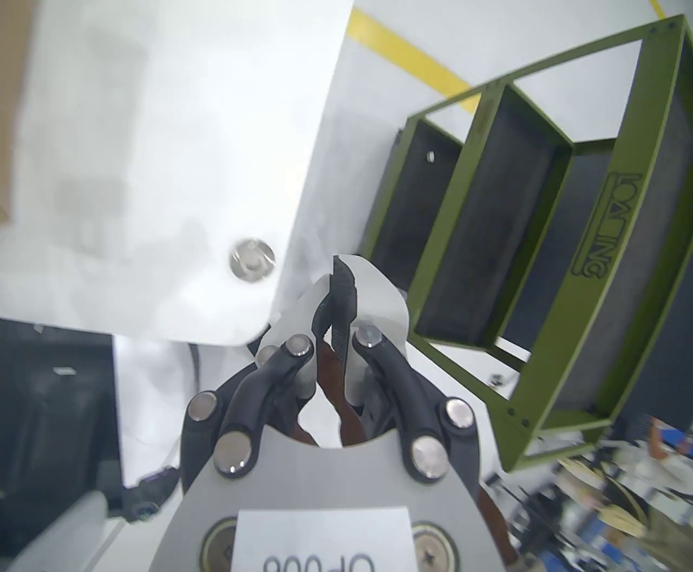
the green metal rack located at (542, 242) depth from viewpoint	0.731 m.
distance from the green metal rack located at (542, 242) to the spot at (89, 273)	1.006 m.
the spot at (467, 77) vs the spot at (550, 205) farther	The spot at (467, 77).
depth reading for the spot at (77, 119)	0.239 m.
depth order the spot at (218, 218) vs the spot at (413, 329) - farther	The spot at (413, 329).
measured depth of the spot at (209, 92)	0.270 m.
camera range to the spot at (89, 273)	0.280 m.
